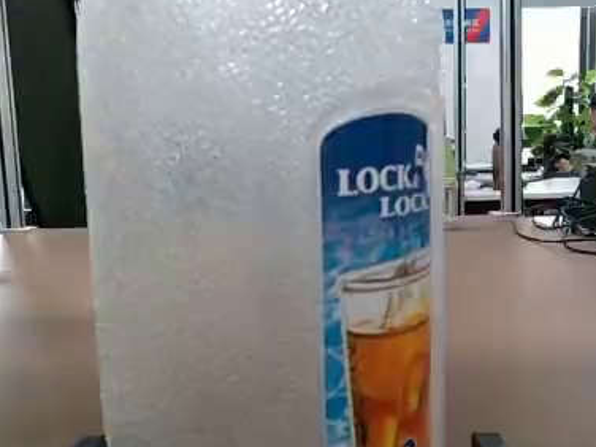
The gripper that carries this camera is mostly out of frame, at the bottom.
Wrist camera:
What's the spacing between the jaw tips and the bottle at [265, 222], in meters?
0.065 meters

